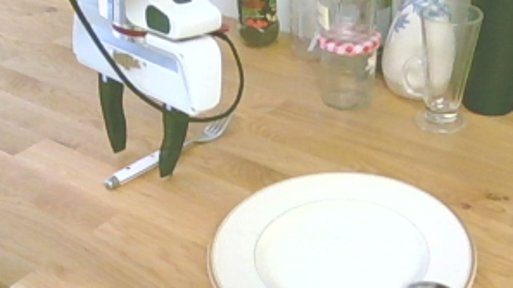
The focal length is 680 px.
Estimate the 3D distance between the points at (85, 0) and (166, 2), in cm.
13.0
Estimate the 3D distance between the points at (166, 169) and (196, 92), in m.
0.12
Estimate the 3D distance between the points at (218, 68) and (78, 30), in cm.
18.4
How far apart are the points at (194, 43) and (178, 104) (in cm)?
6.6
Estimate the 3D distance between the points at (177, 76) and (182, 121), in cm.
6.3
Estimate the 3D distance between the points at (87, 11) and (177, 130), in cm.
15.9
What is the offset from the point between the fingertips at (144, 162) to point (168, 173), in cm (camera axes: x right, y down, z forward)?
3.5, 1.5, -3.0
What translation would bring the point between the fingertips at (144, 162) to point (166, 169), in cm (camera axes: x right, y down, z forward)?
3.5, 1.1, -3.7
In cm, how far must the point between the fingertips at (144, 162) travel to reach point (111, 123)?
5.8
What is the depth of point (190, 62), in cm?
66.5
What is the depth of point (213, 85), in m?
0.70
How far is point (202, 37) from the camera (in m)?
0.69
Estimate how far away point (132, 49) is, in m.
0.72
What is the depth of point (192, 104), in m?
0.69
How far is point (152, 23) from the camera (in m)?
0.66
